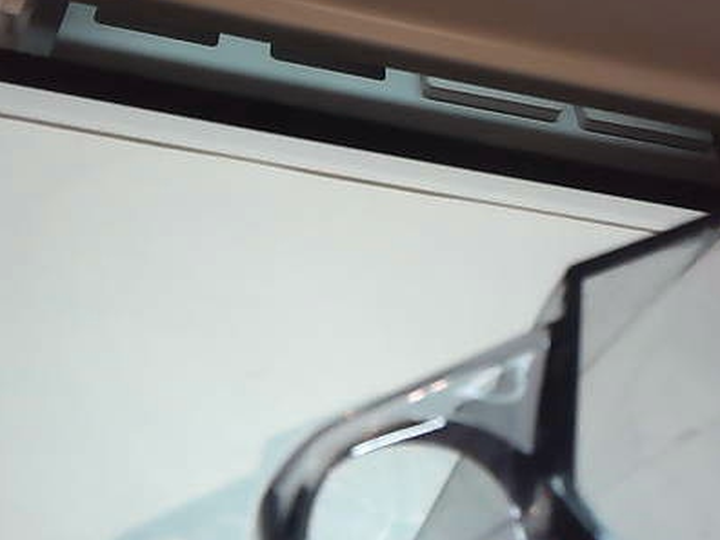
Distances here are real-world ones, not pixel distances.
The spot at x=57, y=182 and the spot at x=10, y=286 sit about 4.0 cm from each other.
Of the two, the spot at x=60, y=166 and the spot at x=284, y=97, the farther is the spot at x=284, y=97.
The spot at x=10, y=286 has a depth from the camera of 20.3 cm.
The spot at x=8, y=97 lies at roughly 24.7 cm from the camera.
